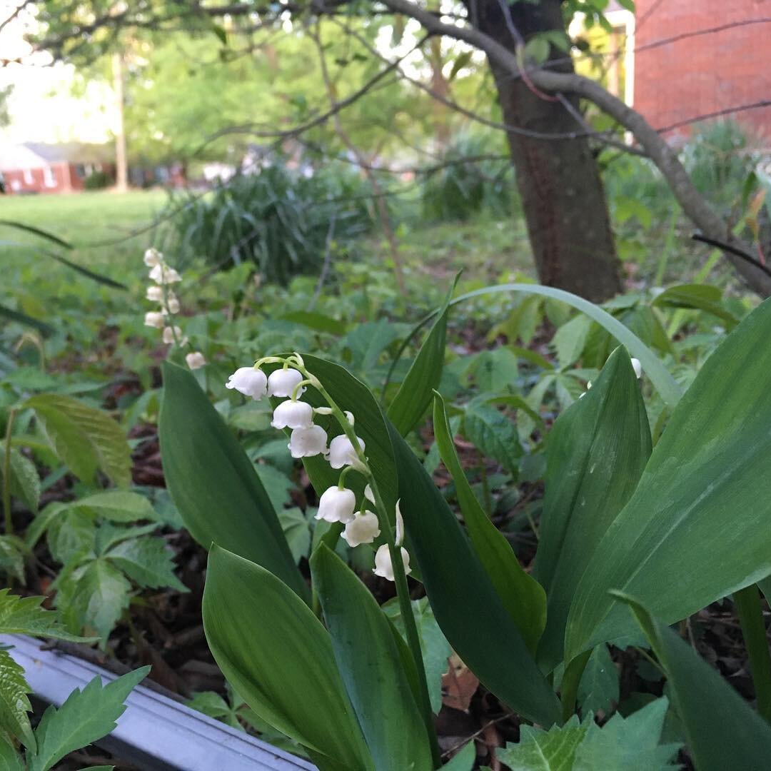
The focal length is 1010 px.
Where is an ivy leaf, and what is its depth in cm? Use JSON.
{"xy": [11, 618], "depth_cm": 46.1}
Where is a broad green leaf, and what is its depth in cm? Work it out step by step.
Pixel: (587, 487)
Edge pixels: (540, 660), (624, 352)
Size in pixels = √((624 − 540)² + (660 − 352)²) = 319 px
Physical size ≈ 14.0 cm
Distance = focal length × physical size ÷ size in pixels = 1010 × 14.0 ÷ 319 = 44.3 cm
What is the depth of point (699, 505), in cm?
35.8
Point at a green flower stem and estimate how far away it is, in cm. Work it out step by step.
Pixel: (395, 567)
Edge pixels: (303, 370), (439, 756)
Size in pixels = √((439 − 303)² + (756 − 370)²) = 409 px
Physical size ≈ 15.7 cm
Distance = focal length × physical size ÷ size in pixels = 1010 × 15.7 ÷ 409 = 38.8 cm
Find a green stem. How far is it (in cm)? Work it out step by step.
Pixel: (755, 646)
Edge pixels: (746, 587), (769, 717)
Size in pixels = √((769 − 746)² + (717 − 587)²) = 132 px
Physical size ≈ 5.5 cm
Distance = focal length × physical size ÷ size in pixels = 1010 × 5.5 ÷ 132 = 42.1 cm
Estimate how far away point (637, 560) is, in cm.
36.9
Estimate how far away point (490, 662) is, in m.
0.400
